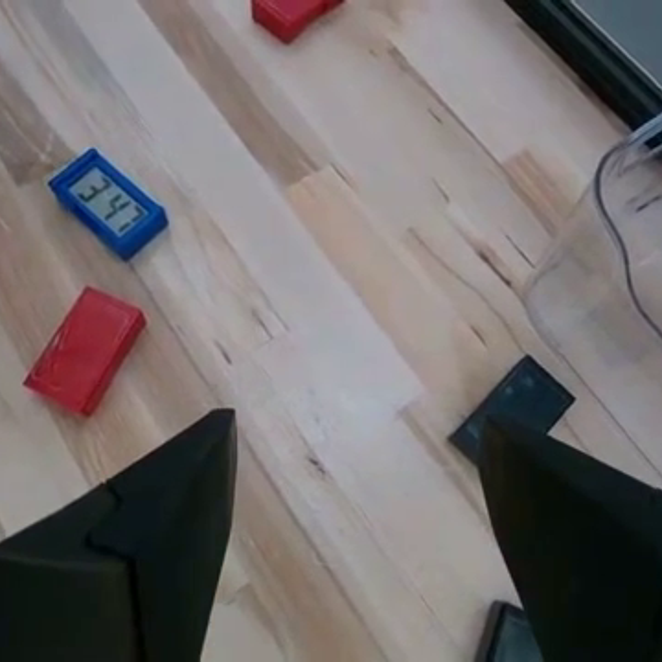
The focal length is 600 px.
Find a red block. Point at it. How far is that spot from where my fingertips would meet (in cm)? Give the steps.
Where the fingertips would meet: at (360, 437), depth ≈ 10.9 cm
Red block: at (79, 359), depth ≈ 30.6 cm
Ahead = object depth − fingertip depth = 30.6 − 10.9 = 19.7 cm
Right of the fingertips ≈ -12.5 cm
Down from the fingertips ≈ -0.6 cm
Total distance = √(ahead² + right² + down²) = √(19.7² + (-12.5)² + (-0.6)²) = 23.3 cm
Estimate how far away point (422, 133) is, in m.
0.39
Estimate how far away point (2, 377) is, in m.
0.32
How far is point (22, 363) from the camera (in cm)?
32.1
